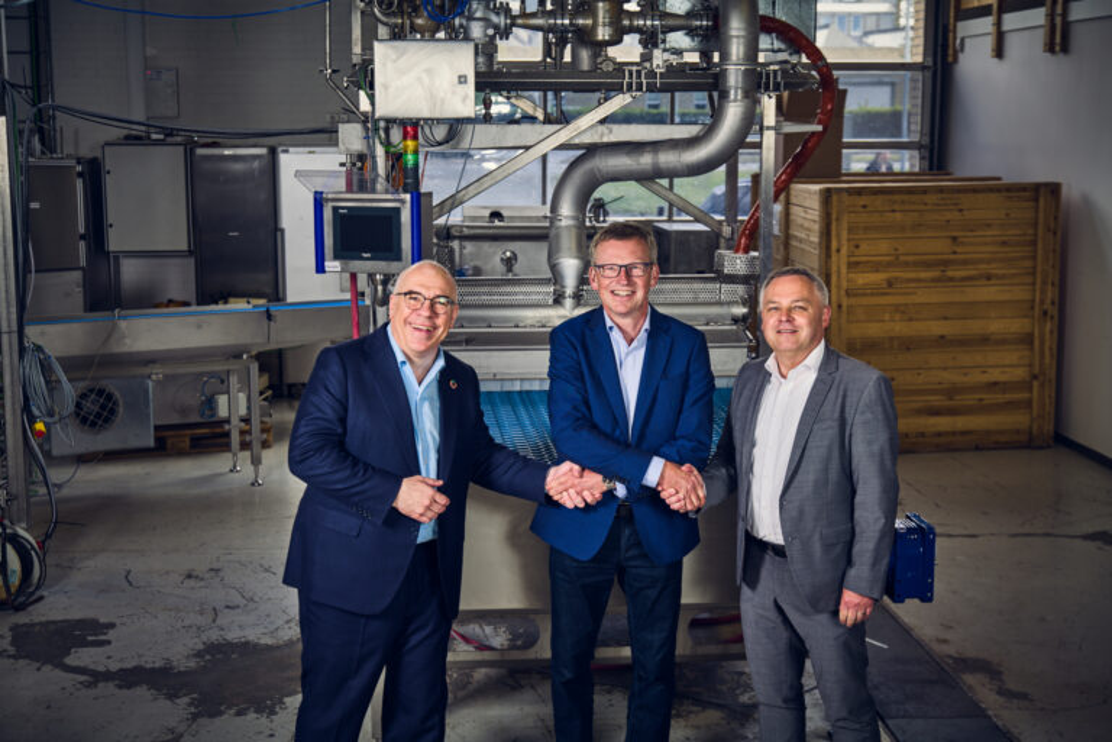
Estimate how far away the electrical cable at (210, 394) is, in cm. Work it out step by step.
Edges: (214, 374), (209, 420)
Real size ≈ 29.5 cm
Size in the image = √((214 - 209)² + (420 - 374)²) = 46 px
Focal length ≈ 1640 px
Depth = focal length · real size / size in the image = 1640 · 29.5 / 46 = 1051.7 cm
